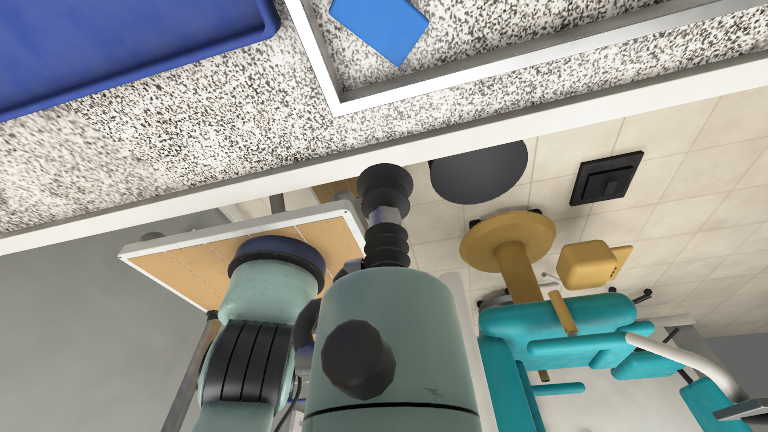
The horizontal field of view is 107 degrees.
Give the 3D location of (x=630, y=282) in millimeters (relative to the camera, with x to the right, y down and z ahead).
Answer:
(2183, 589, 2516)

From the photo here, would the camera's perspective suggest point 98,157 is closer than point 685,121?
Yes

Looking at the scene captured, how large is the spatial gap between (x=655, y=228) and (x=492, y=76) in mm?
2405

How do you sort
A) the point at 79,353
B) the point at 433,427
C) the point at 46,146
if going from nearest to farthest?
1. the point at 433,427
2. the point at 46,146
3. the point at 79,353

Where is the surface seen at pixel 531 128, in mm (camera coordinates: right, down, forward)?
(211, -125, 406)

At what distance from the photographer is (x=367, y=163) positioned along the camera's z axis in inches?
17.56

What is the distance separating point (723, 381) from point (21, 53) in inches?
63.25

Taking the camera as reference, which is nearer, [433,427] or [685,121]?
[433,427]

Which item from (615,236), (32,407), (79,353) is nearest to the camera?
(32,407)

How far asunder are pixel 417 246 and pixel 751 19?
184.0cm

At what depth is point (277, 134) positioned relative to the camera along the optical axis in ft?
1.411

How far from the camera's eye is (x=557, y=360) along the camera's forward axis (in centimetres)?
154.5

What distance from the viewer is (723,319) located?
10.195ft

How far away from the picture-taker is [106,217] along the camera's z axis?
1.725 ft

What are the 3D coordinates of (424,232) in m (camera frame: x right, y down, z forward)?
(0.284, 0.116, 1.991)

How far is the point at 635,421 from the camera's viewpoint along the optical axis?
2.549 metres

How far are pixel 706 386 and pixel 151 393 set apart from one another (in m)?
3.423

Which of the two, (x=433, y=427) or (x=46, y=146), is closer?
(x=433, y=427)

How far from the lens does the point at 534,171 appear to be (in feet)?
5.308

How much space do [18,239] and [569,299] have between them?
5.756ft

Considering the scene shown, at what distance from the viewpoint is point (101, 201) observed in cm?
52.4

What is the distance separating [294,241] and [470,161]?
737mm

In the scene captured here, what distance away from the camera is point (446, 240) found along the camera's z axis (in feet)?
6.752
